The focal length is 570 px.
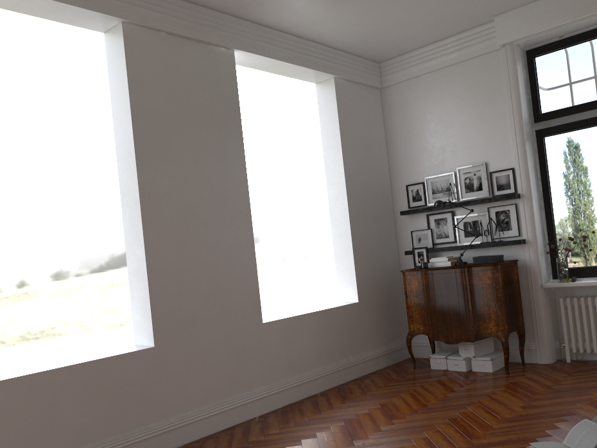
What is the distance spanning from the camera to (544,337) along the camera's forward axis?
6414 mm

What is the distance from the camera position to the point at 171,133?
5.14m

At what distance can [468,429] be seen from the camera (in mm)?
4465

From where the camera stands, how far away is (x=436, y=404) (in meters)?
5.26

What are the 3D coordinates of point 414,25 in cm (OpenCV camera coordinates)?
(133, -227, 661)

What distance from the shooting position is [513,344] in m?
6.66

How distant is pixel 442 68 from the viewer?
23.6ft

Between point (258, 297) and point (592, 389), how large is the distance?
10.6 ft

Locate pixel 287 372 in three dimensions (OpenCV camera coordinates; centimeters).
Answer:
(-12, 154, 585)

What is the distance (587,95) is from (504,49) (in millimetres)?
1054

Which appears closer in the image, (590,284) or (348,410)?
(348,410)

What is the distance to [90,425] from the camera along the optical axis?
4.24m

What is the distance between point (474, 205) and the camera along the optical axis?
6955 millimetres

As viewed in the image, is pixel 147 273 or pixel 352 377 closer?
pixel 147 273

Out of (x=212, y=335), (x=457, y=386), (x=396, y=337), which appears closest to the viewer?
(x=212, y=335)

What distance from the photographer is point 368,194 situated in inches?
289

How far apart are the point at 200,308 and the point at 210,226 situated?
0.77m

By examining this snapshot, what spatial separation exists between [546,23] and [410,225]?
281 centimetres

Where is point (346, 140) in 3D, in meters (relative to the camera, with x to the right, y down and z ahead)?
(0.60, -1.04, 7.11)

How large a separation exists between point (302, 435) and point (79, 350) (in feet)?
40.5

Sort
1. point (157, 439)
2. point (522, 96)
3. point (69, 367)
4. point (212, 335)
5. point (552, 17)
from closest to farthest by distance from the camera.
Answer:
point (69, 367) < point (157, 439) < point (212, 335) < point (552, 17) < point (522, 96)

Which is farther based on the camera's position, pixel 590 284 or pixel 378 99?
pixel 378 99

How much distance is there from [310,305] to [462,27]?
1598 cm
